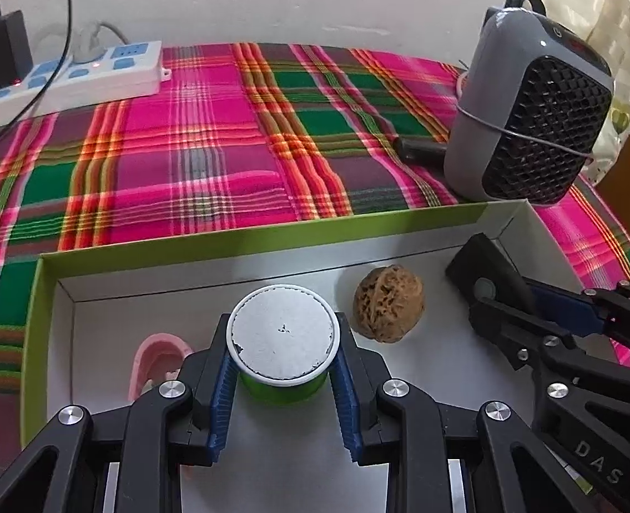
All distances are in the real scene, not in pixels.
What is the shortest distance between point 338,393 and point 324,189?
12.4 centimetres

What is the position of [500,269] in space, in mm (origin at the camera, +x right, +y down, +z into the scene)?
(87, 7, 142)

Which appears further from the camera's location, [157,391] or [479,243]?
[479,243]

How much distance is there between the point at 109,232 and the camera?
5.86 inches

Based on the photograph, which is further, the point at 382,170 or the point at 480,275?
the point at 382,170

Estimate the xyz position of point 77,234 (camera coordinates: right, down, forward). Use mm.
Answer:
(-120, -9, 143)

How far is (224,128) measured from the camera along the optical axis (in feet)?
0.71

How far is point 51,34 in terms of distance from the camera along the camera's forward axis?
0.865 feet

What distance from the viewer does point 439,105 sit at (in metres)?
0.31

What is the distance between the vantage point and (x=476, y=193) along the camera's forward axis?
19.6 centimetres

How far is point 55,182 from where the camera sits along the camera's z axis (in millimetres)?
160

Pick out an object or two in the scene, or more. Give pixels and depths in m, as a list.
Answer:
- walnut [389, 303]: 0.127 m
- small green cup [281, 337]: 0.100 m
- shallow box [260, 242]: 0.129 m
- white power strip [55, 89]: 0.191 m

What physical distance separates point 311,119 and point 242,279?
0.502ft

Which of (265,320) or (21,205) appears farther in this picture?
(21,205)

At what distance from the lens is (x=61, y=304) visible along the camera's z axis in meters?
0.11

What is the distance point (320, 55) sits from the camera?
33.4 cm

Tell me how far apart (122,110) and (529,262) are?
0.30 metres

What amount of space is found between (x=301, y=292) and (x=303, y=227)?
29mm
